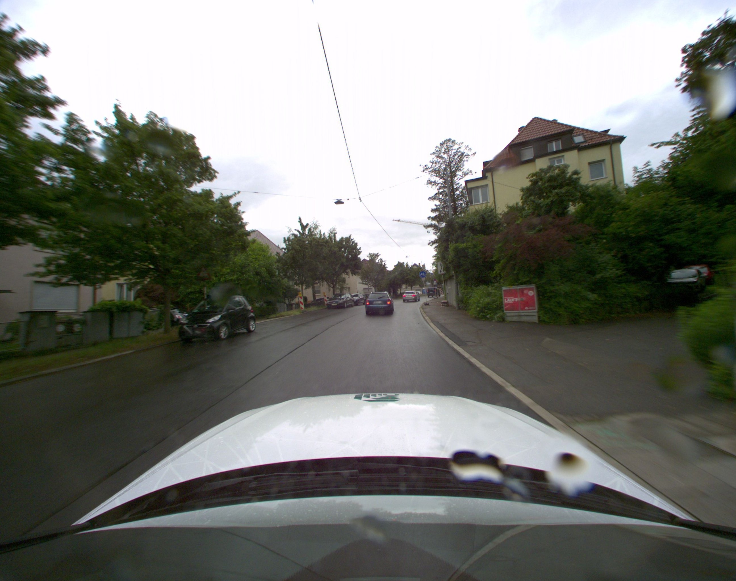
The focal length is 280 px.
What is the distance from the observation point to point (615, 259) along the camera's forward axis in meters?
12.2

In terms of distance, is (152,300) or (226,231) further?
(152,300)

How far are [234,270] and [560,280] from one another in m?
20.1

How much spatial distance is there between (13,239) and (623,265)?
2098cm

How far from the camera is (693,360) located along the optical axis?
3.89 meters

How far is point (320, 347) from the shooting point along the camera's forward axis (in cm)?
728

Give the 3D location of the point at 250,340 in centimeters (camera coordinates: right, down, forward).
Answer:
(-403, 167, 905)

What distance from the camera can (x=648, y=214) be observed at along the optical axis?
11.4 m

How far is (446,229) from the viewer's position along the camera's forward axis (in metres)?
17.0

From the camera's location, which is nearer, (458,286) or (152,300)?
(458,286)

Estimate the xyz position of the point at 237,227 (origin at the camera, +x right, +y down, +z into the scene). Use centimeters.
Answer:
(-570, -252, 1155)

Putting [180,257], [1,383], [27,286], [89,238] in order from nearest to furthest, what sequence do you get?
[1,383], [89,238], [180,257], [27,286]

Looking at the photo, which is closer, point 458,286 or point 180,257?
point 180,257

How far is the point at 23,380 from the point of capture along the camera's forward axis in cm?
547

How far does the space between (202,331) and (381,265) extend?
38713mm

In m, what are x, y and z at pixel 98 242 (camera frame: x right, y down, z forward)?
(-8.79, -1.48, 8.81)

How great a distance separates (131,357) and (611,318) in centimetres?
1565

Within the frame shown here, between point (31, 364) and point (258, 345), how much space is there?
4.80 meters

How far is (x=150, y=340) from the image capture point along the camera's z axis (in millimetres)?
9636

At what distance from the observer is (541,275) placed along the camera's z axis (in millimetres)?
10377

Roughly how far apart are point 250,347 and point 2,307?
1353cm

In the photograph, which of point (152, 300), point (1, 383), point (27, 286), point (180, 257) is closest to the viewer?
point (1, 383)

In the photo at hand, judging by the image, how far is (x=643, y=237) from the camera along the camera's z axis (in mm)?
11873
